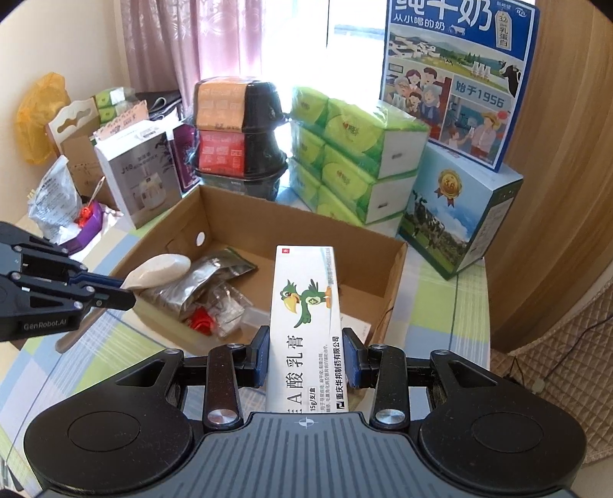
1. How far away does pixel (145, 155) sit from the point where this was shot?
46.8 cm
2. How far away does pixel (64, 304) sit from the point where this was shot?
13.1 cm
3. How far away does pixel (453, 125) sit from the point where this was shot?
36.0 cm
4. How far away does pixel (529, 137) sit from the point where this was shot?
37.7 cm
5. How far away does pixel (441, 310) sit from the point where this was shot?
43.8 cm
